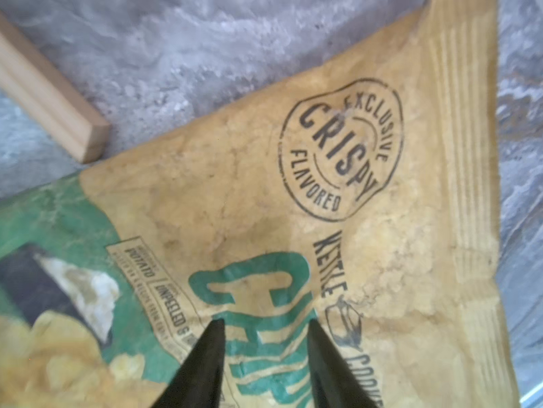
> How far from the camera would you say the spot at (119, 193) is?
9.0 cm
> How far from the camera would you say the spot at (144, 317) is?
10.3 cm
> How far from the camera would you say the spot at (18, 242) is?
9.0 cm
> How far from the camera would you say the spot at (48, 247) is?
9.2 cm
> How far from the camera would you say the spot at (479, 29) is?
7.9 cm
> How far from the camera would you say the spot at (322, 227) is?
9.1 cm
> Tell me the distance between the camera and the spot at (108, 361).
10.6 cm
